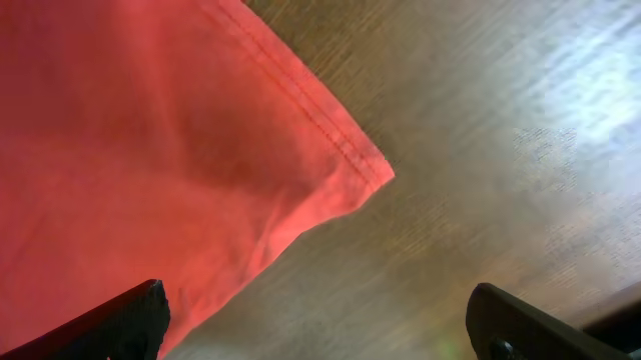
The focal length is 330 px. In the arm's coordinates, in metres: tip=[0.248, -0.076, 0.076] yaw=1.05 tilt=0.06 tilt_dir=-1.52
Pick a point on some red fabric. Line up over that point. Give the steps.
Red fabric: at (185, 151)
Going straight down, the gripper lands at: (327, 170)
Gap right in the image ≈ -0.077 m
Gap up in the image ≈ 0.008 m
Image right, in the arm's axes = (cos(yaw), sin(yaw)) = (cos(1.05), sin(1.05)) = (0.498, 0.867)
Image up, in the arm's axes = (-sin(yaw), cos(yaw)) = (-0.867, 0.498)
Move = gap right × image right + gap up × image up = -0.077 × (0.498, 0.867) + 0.008 × (-0.867, 0.498) = (-0.045, -0.063) m
Target = tip + move = (0.248, -0.076) + (-0.045, -0.063) = (0.203, -0.139) m
Distance to move = √((-0.045)² + (-0.063)²) = 0.077 m
Lined up before moving (within 0.02 m)? 0.077 ≥ 0.02, so no
